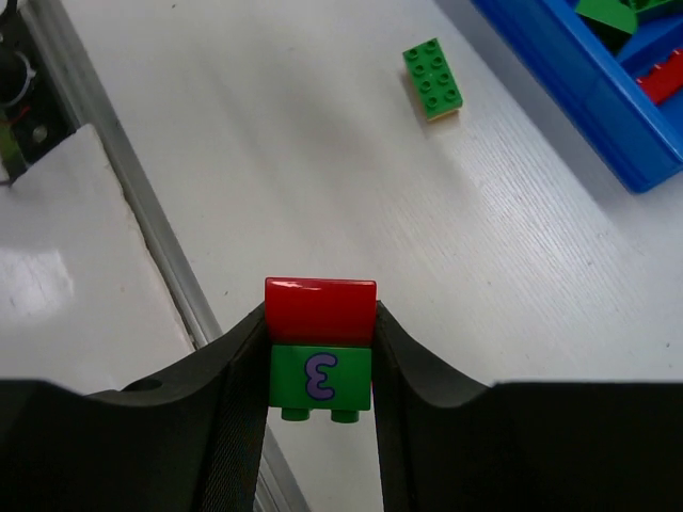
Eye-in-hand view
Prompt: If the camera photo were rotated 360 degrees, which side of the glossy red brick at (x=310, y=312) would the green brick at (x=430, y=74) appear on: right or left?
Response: right

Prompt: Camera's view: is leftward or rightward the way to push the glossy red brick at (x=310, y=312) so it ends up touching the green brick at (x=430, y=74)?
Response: rightward

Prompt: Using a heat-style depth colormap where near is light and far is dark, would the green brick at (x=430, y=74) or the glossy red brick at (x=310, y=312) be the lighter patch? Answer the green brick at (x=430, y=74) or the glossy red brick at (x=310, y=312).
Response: the glossy red brick

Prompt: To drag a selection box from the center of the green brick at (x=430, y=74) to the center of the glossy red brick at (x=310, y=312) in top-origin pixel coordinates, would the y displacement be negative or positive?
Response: positive

